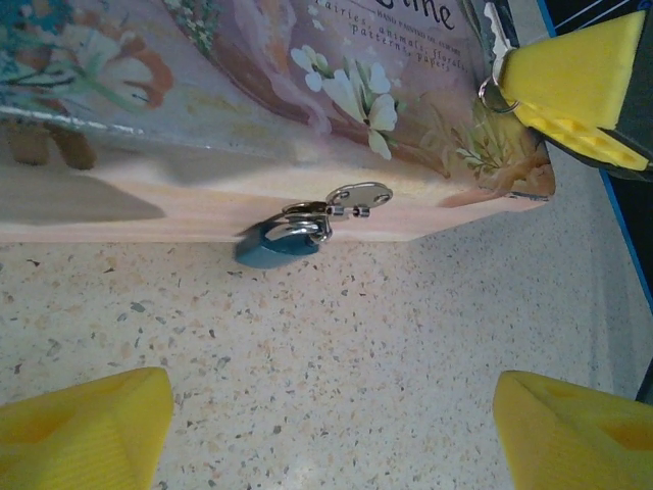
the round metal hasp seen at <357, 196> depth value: 11.2 centimetres
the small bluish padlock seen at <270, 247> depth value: 13.6 centimetres
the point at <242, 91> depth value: 8.6 centimetres
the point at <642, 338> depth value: 46.5 centimetres
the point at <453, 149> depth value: 13.4 centimetres
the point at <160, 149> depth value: 7.3 centimetres
